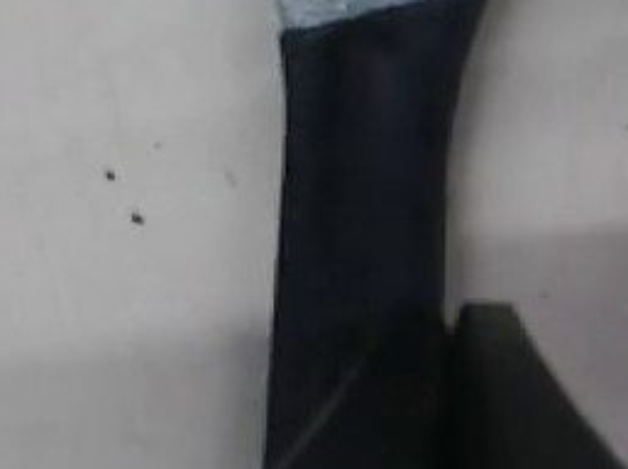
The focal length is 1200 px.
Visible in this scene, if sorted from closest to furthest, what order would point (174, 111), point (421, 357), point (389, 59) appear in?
point (421, 357) → point (389, 59) → point (174, 111)

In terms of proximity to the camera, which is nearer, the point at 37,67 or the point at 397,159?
the point at 397,159

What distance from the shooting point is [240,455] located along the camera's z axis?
0.16m

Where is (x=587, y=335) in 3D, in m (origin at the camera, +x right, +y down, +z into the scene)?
(0.032, 0.012, 0.143)

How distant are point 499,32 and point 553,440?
0.06 metres

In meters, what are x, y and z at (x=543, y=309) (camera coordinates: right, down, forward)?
(0.027, 0.009, 0.143)

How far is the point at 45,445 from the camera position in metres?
0.17

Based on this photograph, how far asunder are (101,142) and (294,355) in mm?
38

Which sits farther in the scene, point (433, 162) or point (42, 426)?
point (42, 426)

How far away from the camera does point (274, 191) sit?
148 millimetres

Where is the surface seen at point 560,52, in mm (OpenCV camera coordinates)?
(28, -20, 132)

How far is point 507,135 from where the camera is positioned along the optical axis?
0.451ft

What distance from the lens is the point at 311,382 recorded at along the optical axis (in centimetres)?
13.7

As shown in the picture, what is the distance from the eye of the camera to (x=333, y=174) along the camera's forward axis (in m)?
0.13

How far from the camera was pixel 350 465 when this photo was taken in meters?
0.09

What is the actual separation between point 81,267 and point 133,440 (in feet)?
0.08

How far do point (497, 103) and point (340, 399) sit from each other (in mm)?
52

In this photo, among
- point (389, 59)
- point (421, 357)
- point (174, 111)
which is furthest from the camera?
point (174, 111)

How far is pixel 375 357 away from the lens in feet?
0.34

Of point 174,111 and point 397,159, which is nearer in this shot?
point 397,159

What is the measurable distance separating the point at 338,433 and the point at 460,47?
0.165 ft

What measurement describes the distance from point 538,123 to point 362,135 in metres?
0.02

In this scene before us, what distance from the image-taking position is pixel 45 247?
6.33 inches
